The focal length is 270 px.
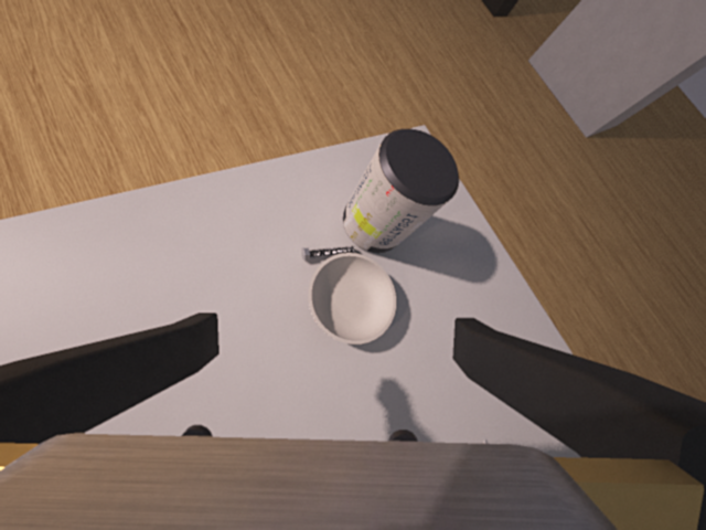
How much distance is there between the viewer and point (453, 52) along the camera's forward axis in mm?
1649

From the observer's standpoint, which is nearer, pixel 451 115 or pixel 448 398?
pixel 448 398

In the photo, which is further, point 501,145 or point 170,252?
point 501,145

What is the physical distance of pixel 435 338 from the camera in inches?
11.60

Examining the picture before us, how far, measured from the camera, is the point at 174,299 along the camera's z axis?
23.0 centimetres

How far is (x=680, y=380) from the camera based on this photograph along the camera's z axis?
4.326ft

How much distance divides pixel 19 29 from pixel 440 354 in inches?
61.19

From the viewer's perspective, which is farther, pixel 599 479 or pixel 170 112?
pixel 170 112

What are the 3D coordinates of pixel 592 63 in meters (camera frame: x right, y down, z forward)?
(1.456, -1.222, 1.658)

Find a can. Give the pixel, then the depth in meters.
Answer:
[399,190], 0.206 meters

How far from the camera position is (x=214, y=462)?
3.6cm

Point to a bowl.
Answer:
[352,298]

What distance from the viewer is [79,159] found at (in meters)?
0.81

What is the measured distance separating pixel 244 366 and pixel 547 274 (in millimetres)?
1442

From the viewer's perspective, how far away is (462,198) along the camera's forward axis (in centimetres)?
37.9

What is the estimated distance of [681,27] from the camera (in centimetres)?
135.7

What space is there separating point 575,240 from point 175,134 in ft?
6.07

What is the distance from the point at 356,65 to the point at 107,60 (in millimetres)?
983

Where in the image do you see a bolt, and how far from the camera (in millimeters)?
[325,252], 278 millimeters

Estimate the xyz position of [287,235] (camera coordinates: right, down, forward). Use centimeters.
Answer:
(-6.7, -3.0, 28.0)
